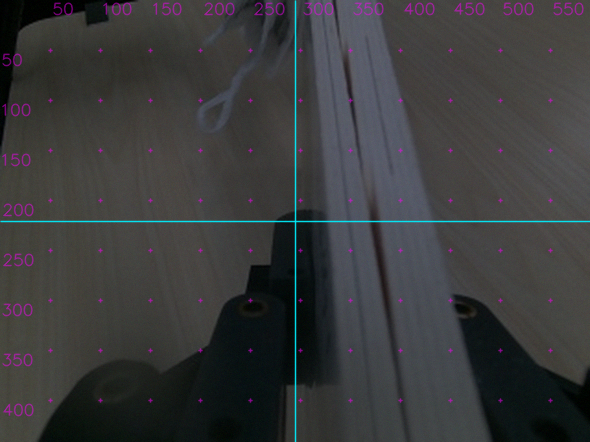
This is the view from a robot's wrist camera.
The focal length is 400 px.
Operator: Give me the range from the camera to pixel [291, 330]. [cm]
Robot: The depth is 7.7 cm.
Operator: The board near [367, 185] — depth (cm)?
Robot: 6.9 cm.
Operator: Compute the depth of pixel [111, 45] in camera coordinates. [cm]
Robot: 34.5 cm from the camera.
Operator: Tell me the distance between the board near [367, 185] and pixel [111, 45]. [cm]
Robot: Looks like 35.7 cm.
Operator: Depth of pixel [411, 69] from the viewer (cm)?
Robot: Depth: 29.8 cm.
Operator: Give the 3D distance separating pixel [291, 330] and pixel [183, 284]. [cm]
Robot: Estimated: 12.4 cm.
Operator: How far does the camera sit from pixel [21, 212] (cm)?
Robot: Around 22.5 cm.
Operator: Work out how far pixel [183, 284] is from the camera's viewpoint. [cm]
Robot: 19.0 cm from the camera.
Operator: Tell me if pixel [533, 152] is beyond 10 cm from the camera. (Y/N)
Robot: Y.
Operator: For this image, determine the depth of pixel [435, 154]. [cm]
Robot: The depth is 23.8 cm.
